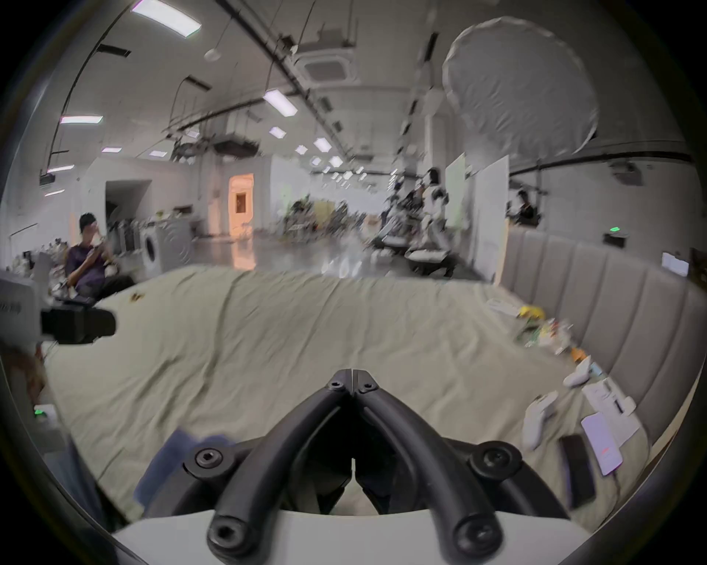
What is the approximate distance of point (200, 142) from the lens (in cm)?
482.0

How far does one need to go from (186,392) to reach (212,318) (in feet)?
0.934

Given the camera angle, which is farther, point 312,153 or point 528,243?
point 312,153

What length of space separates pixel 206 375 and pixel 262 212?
716.0cm

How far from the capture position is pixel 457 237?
4010 mm

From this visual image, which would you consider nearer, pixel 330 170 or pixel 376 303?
pixel 376 303

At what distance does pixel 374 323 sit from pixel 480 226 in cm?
324.9

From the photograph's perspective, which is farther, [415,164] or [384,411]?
[415,164]

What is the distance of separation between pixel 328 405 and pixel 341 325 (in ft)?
1.525

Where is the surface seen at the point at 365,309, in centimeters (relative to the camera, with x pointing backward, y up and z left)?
(-62.9, -7.9, -3.5)

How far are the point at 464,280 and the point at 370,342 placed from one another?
2385 millimetres

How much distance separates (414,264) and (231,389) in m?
2.844

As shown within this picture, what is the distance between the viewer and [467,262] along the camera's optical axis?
10.969 feet

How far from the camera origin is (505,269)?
912mm

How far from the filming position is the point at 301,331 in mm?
496

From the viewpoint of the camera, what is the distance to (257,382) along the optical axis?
0.331m

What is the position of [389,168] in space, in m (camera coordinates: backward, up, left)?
(-6.711, 4.100, -1.289)

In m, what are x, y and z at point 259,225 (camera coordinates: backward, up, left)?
(-6.486, 1.966, 3.225)

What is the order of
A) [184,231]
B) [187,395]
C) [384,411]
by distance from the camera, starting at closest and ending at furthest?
[384,411], [187,395], [184,231]

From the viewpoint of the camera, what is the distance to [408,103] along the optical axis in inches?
182.46

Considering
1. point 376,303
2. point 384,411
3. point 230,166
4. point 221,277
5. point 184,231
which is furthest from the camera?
point 230,166

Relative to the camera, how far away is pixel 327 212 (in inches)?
253.92

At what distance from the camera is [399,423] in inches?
2.45
